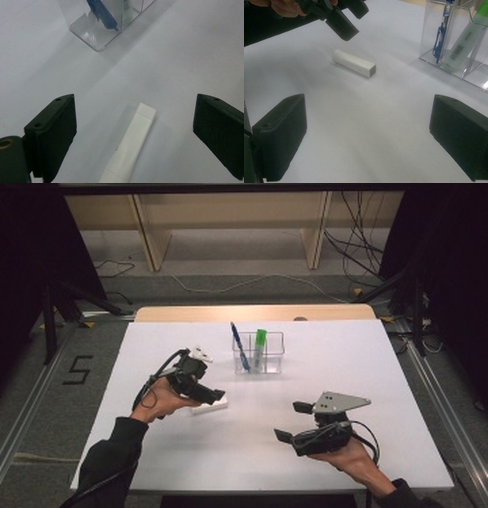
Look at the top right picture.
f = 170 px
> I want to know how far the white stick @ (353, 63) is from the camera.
About 29 centimetres
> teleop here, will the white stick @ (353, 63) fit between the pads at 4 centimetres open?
Yes
